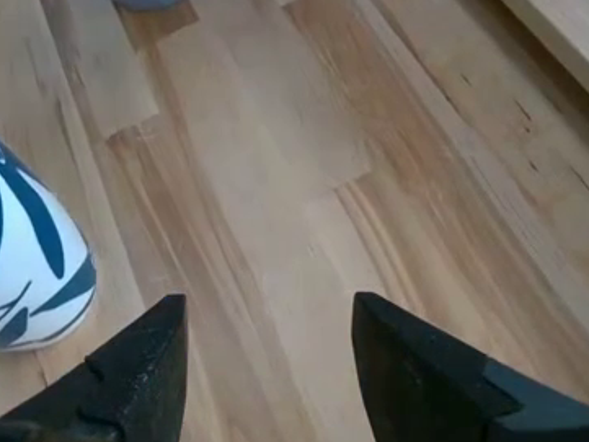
How much farther than the surface at (198, 382) is the surface at (119, 30) from the camera (centimetres)? No need to be exact. Spell it out.
Answer: nine centimetres
Is the surface at (224, 416) in excess of 30 centimetres from the lens? (Y/N)
Answer: N
which one closer to camera, the surface at (147, 263) or the surface at (25, 263)?
Answer: the surface at (25, 263)
The surface at (155, 123) is how far from the camera (centimetres)? No need to be exact. Spell it out.
Answer: twenty-nine centimetres
How far does the surface at (305, 10) lie from the point of view of this shot (centimetres)? No need to be exact. Spell it out.
Answer: thirty centimetres
Tell me the distance between the surface at (25, 263) and the surface at (305, 10). Measure in centimetres. No need to be exact. Spell it out.
Answer: twenty-one centimetres
Give an estimate of the distance between the surface at (198, 382) and the surface at (224, 416). Measure in centimetres. No need to be exact. Spell it out.
Answer: two centimetres
